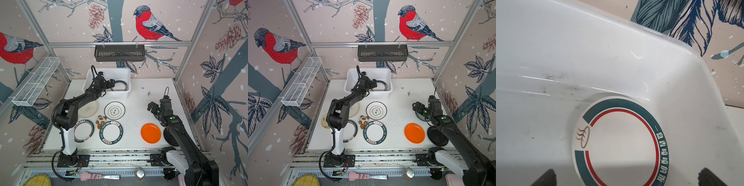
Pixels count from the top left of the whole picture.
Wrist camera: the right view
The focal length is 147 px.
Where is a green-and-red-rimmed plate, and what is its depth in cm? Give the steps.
Position in the image: (617, 152)
Edge pixels: (582, 181), (659, 125)
Apparent span = sqrt((659 - 582)^2 + (181 - 125)^2) = 95 px
Actual span ≈ 17.3 cm
Depth = focal length * actual span / apparent span = 147 * 17.3 / 95 = 26.8 cm
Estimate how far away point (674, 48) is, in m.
0.264
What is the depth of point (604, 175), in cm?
22.6
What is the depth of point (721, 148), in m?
0.207
